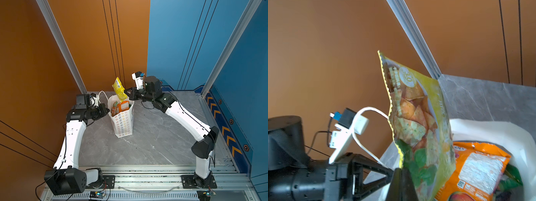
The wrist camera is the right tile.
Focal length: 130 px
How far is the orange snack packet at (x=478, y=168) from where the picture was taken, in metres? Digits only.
0.240

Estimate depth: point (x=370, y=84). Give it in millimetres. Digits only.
571

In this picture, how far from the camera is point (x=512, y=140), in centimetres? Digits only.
18.6

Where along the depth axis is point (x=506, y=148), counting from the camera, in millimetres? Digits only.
223

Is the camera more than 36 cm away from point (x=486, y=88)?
Yes.

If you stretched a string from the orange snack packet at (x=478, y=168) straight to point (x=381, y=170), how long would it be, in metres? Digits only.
0.179

